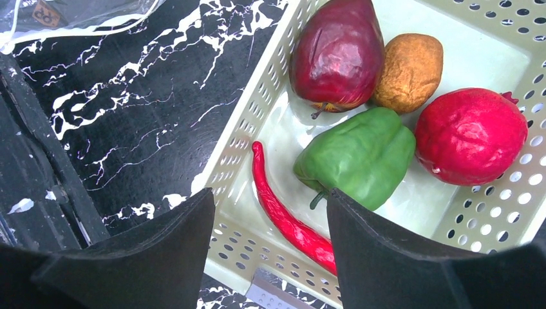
For a viewer looking at a mirror reflection of this photo, which item sits on the right-hand side, the dark red round fruit at [470, 129] or the green pepper at [355, 159]?
the green pepper
Which way, right or left, is the wrong direction to pan the camera to centre the dark red round fruit at [470, 129]?
left
Would the centre of the photo get closer to the green pepper at [355, 159] if the green pepper at [355, 159] were nudged slightly leftward?
yes
